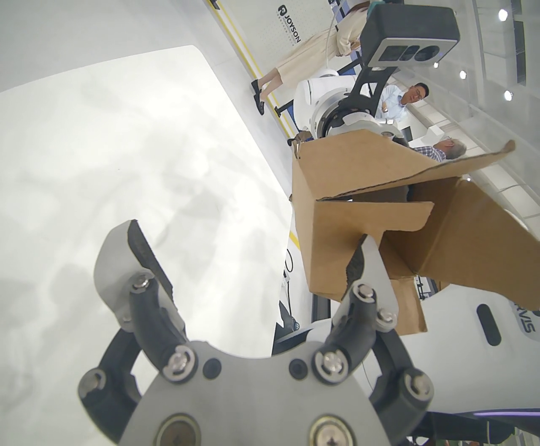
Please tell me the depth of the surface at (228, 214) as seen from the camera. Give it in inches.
roughly 17.8 inches
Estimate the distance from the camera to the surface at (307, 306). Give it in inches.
roughly 78.8 inches
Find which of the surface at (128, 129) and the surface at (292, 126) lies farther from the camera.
the surface at (292, 126)
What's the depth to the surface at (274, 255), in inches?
roughly 23.2 inches
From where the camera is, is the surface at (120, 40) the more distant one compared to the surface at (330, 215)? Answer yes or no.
yes
